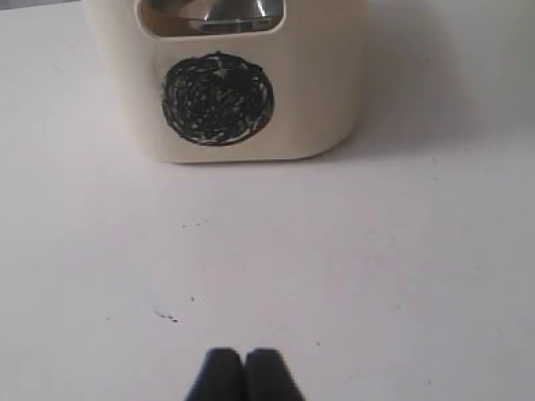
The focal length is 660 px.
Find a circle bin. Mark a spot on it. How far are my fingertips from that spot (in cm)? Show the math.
Where the fingertips would meet: pixel (243, 397), depth ≈ 12.0 cm
Circle bin: pixel (231, 39), depth ≈ 36.2 cm
Forward = object depth − fingertip depth = 36.2 − 12.0 = 24.2 cm
Right of the fingertips ≈ -0.3 cm
Down from the fingertips ≈ -13.0 cm
Straight-line distance = √(forward² + right² + down²) = √(24.2² + (-0.3)² + (-13.0)²) = 27.5 cm
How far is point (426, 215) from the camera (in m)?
0.371
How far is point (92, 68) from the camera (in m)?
0.564
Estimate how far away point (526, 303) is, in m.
0.314
